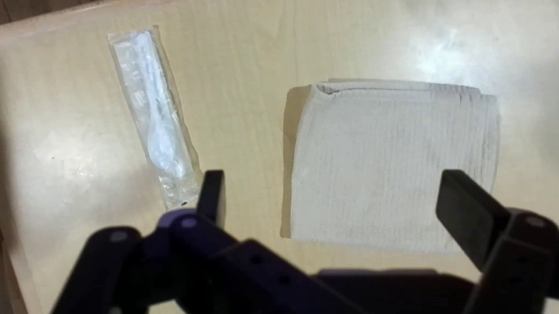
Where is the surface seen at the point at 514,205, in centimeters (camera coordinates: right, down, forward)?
(27.5, 5.6, 48.2)

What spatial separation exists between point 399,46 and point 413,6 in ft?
0.149

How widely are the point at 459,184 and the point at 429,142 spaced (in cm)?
32.1

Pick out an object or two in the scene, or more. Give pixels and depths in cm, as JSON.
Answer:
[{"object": "plastic spoon", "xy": [161, 136], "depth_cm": 43.5}, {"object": "beige cloth", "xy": [386, 168], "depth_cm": 45.6}]

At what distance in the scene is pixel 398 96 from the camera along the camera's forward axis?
1.450ft

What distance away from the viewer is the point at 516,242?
0.105 meters

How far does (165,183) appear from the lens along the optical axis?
1.468ft

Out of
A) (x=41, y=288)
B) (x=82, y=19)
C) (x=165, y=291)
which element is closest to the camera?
(x=165, y=291)

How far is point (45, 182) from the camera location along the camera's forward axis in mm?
452

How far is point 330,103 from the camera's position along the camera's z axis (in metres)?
0.425

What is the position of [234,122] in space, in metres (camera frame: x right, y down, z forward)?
(-0.052, -0.040, 0.453)

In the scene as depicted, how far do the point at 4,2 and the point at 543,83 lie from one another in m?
1.333

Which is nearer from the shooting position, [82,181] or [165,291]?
[165,291]

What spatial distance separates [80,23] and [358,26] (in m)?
0.309

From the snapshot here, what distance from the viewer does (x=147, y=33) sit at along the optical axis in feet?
1.409

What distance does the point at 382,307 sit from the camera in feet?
0.290

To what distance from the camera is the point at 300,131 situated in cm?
43.1
